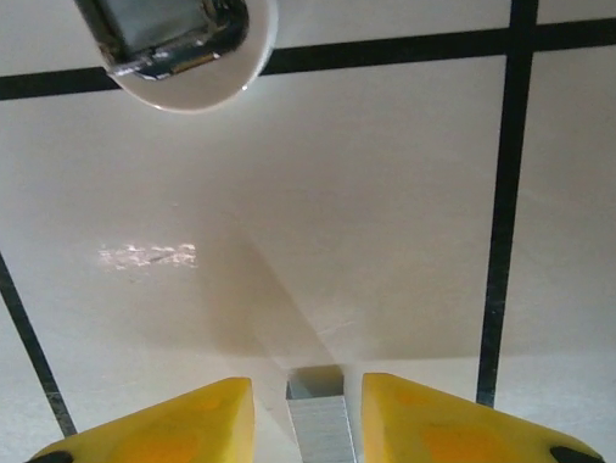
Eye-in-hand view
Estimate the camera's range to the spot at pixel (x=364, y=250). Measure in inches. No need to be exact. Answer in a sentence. In camera coordinates, the spot at pixel (x=364, y=250) has a depth of 4 in.
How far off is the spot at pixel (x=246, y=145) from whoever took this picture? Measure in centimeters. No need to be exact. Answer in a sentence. The spot at pixel (x=246, y=145) sits 8 cm from the camera.
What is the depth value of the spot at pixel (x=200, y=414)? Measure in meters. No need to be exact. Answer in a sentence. The depth of the spot at pixel (x=200, y=414) is 0.07 m.
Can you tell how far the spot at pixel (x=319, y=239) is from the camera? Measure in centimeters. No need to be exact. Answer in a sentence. Seen from the camera, the spot at pixel (x=319, y=239) lies at a depth of 9 cm.
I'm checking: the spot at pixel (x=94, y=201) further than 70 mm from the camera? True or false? True
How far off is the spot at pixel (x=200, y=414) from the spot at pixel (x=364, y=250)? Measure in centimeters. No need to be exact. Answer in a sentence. Measured point to point, the spot at pixel (x=364, y=250) and the spot at pixel (x=200, y=414) are 4 cm apart.
